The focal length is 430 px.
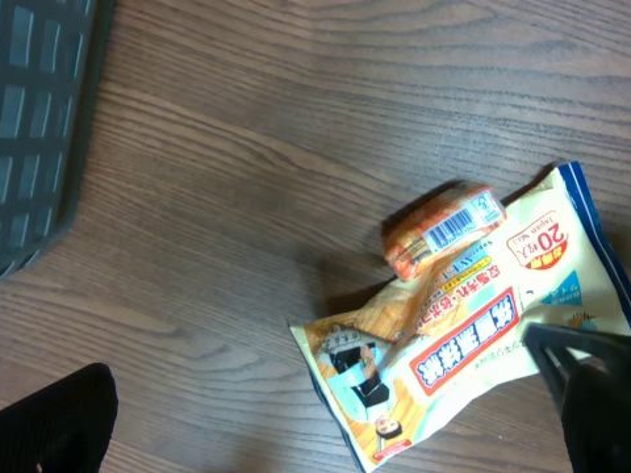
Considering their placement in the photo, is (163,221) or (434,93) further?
(163,221)

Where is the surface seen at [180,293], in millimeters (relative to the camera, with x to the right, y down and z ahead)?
(-103, 44, 332)

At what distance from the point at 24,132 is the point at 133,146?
0.088m

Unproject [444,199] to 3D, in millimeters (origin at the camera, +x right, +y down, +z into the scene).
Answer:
(83, -24, 269)

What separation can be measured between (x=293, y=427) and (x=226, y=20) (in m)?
0.309

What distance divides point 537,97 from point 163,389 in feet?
1.165

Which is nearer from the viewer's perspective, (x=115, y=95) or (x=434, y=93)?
(x=434, y=93)

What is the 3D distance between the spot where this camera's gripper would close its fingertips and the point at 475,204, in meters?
0.186

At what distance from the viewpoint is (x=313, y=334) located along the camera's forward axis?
268 mm

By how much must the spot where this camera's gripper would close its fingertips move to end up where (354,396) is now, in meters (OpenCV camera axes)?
(0.022, 0.066, 0.172)

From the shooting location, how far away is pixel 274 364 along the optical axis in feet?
1.100

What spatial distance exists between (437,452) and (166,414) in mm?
222

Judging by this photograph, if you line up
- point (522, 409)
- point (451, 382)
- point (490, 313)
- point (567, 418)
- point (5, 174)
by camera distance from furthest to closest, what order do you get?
point (522, 409), point (451, 382), point (490, 313), point (5, 174), point (567, 418)

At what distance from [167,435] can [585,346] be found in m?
0.320

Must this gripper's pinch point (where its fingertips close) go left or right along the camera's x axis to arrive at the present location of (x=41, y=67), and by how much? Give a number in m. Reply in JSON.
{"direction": "left", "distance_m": 0.146}

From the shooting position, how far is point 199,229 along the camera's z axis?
1.052ft

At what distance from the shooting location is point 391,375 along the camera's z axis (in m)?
0.265

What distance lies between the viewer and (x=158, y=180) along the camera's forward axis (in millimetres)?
317

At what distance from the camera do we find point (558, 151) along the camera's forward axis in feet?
0.928

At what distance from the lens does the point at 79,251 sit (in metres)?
0.335

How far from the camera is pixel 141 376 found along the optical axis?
1.150 ft

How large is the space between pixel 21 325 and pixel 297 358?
22.7cm

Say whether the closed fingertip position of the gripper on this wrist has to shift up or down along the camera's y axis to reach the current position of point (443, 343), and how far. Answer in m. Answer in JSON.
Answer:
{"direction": "down", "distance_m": 0.034}

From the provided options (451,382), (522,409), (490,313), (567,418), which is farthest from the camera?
(522,409)

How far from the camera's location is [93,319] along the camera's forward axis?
1.132 ft

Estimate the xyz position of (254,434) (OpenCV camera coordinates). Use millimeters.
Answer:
(-50, 162, 349)
